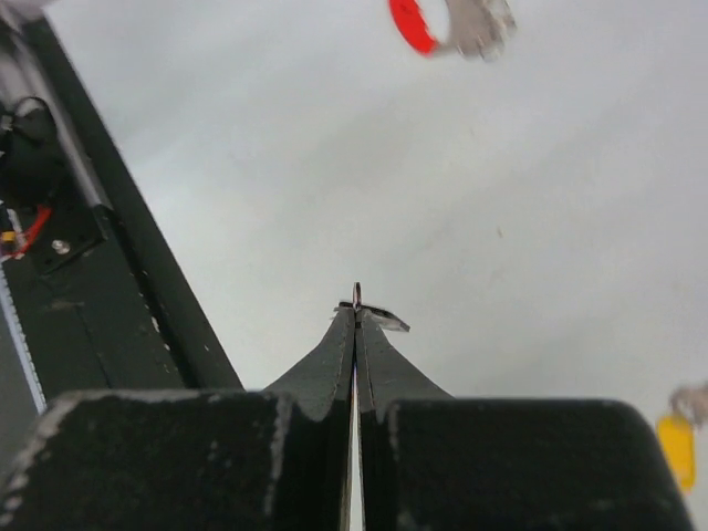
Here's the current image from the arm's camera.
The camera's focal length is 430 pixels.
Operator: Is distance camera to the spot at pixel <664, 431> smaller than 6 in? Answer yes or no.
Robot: No
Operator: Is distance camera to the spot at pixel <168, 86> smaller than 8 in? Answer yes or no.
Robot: No
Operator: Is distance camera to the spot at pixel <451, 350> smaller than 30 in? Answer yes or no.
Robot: Yes
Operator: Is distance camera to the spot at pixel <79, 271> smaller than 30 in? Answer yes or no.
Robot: Yes
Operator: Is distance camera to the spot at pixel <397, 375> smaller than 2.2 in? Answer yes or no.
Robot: No
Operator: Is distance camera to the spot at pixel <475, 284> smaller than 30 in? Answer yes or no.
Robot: Yes
